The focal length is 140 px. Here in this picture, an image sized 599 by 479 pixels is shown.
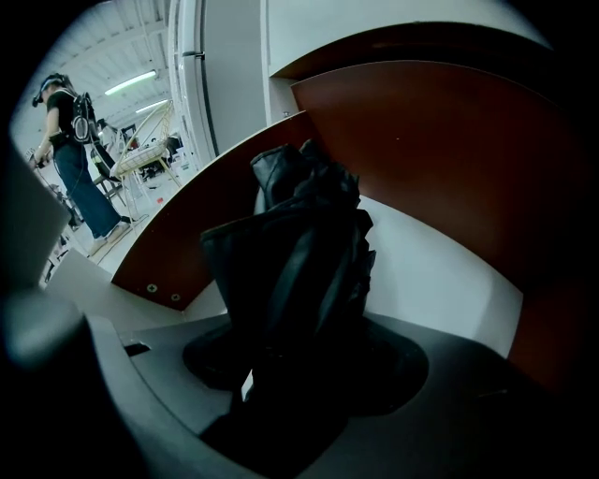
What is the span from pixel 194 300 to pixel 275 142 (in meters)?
0.213

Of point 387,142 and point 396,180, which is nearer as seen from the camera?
point 387,142

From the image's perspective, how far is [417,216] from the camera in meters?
0.126

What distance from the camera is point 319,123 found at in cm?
12.8

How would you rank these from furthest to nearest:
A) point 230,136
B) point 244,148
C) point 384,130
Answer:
point 230,136 > point 244,148 > point 384,130

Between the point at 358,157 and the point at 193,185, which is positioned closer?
the point at 193,185

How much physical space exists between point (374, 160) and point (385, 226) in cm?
7.0

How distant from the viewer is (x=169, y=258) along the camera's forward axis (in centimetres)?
11.6

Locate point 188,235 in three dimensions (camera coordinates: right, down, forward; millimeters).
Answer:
(-112, -6, 119)

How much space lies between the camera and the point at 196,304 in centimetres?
14.6

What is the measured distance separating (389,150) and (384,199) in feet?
0.199

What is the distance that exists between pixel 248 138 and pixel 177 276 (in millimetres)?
167

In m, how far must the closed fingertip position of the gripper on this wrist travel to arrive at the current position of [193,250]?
0.118

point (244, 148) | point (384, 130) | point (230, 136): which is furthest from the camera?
point (230, 136)

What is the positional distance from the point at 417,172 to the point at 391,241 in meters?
0.070

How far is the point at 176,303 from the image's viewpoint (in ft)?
0.450

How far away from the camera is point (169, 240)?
0.358ft

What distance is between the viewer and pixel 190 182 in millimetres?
100

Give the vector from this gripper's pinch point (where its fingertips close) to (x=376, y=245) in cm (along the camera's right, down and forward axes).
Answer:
(8.4, -4.9, 2.6)

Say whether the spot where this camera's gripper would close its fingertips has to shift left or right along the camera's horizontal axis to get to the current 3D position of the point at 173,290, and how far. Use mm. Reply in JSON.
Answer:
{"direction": "left", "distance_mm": 146}

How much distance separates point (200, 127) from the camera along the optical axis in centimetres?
28.6

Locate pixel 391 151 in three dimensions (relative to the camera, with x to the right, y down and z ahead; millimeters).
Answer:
(80, -80, 98)

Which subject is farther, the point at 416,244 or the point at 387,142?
the point at 416,244

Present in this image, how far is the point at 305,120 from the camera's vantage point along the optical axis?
0.127m

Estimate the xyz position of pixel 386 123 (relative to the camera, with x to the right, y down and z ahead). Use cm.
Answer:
(6.8, -9.4, 8.2)

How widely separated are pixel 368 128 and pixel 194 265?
0.222 meters
